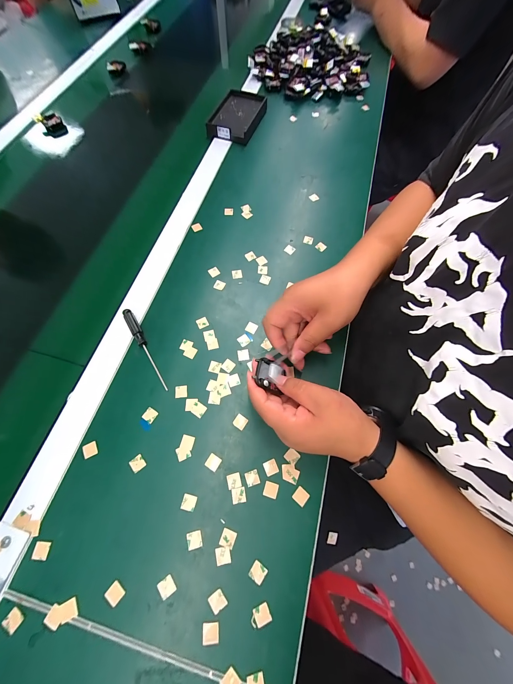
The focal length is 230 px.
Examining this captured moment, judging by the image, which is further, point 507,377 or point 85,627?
point 85,627

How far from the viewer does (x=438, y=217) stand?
0.224 metres

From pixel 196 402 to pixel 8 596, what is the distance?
0.257 m

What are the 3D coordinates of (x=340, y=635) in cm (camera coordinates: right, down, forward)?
(21.8, 75.7, 60.7)

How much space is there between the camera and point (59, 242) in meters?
0.887

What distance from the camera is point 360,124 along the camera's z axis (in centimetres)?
53.8

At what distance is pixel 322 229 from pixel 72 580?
0.574 metres

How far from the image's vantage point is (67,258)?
93.4 cm

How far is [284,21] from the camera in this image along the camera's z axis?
0.697 m

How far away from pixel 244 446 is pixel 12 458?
0.960ft

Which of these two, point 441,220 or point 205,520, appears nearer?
point 441,220

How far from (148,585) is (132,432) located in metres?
0.155

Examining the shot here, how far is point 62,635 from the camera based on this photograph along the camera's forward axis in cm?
22.7

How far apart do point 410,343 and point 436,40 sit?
868 millimetres

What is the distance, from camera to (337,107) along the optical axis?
0.555m

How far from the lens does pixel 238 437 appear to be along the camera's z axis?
294 mm

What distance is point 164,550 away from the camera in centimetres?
25.5

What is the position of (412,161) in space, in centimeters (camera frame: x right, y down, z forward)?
(53.0, -61.4, 79.7)

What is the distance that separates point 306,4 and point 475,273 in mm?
1162

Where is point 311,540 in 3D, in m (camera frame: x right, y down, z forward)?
(0.060, 0.218, 0.258)

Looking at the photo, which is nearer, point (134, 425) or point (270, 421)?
point (270, 421)

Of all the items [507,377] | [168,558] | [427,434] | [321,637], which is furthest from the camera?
[321,637]

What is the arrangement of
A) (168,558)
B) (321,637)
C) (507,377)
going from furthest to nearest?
(321,637) → (168,558) → (507,377)
